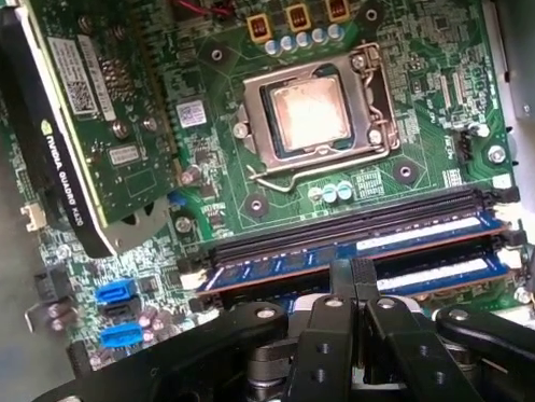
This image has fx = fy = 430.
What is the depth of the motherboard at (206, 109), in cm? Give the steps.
True span ≈ 24.4 cm
Opposite edges: (3, 140), (492, 66)
Span in the image = sqrt((492 - 3)^2 + (140 - 66)^2) = 495 px
Depth = focal length * true span / span in the image = 430 * 24.4 / 495 = 21.2 cm
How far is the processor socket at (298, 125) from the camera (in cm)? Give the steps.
True span ≈ 7.3 cm
Opposite edges: (243, 142), (390, 97)
Span in the image = sqrt((390 - 243)^2 + (142 - 97)^2) = 154 px
Depth = focal length * true span / span in the image = 430 * 7.3 / 154 = 20.4 cm
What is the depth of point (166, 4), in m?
0.201
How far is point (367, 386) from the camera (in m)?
0.088
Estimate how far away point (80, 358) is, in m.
0.227
